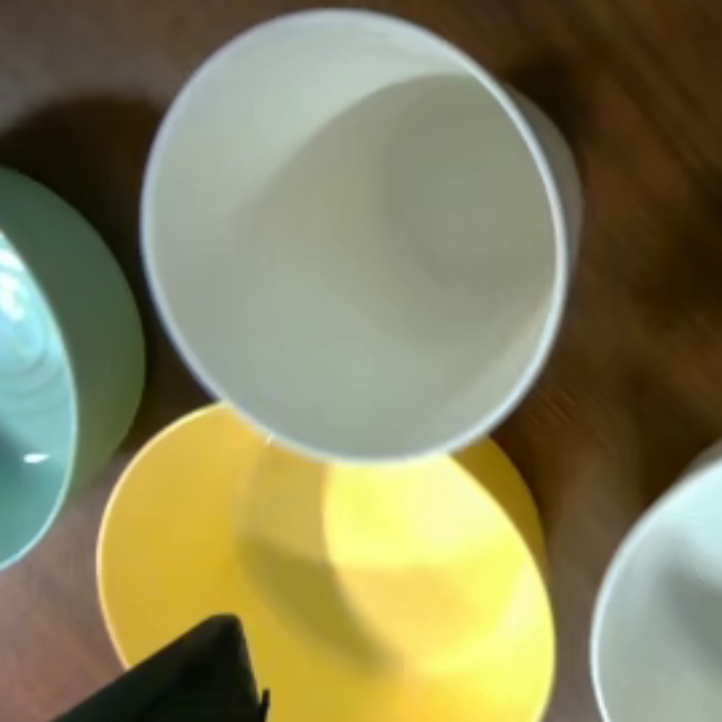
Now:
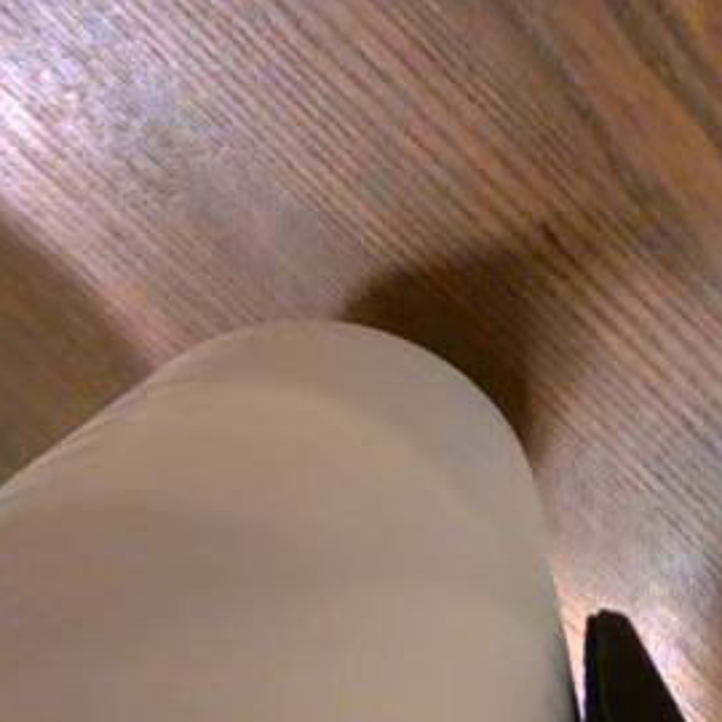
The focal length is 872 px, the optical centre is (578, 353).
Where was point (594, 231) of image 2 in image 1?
[559, 128]
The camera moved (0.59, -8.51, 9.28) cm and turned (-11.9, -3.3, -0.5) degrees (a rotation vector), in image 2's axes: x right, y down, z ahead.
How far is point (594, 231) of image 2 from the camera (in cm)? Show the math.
Match in image 1: (559, 128)
Lens distortion: small
Corrected for the turn = (559, 128) rotated by (11.9, 3.3, 0.5) degrees = (613, -79)
Parallax in y = -79 - 231 = -310 px
Pixels from centre = -79 - 353 = -432 px
Depth = (focal length * move down - pixels from centre * move ahead) / parallax = (872 * (-8.51) - (-432) * 9.28) / (-310) = (-7420.72 - (-4008.96)) / (-310) = -3411.76 / (-310) = 11.0 cm
